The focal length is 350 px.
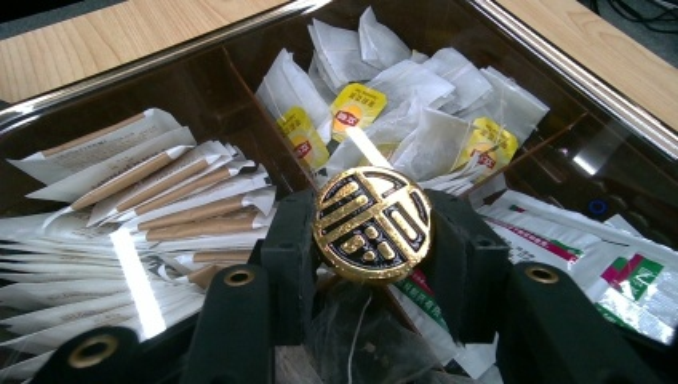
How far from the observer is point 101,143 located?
0.501ft

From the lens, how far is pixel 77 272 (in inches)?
4.89

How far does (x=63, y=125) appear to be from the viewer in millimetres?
151

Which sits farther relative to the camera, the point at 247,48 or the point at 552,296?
the point at 247,48

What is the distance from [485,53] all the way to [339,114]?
88 millimetres

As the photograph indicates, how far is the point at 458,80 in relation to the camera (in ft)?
0.59

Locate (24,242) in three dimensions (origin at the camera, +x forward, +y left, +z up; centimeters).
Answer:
(13.4, 12.2, -2.0)

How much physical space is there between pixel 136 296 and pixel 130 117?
89mm

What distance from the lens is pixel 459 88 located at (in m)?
0.18

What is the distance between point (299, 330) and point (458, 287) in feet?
0.12

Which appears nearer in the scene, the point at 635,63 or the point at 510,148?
the point at 510,148

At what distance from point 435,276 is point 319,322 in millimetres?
51

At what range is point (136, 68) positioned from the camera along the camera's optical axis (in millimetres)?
161

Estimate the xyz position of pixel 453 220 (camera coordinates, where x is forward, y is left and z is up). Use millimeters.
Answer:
(83, -27, -7)

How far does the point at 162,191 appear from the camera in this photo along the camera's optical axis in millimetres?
156

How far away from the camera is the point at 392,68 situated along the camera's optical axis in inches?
7.38

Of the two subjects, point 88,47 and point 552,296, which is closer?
point 552,296

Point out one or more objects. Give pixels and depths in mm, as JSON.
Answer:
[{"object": "round gold knob", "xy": [371, 223], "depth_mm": 90}]
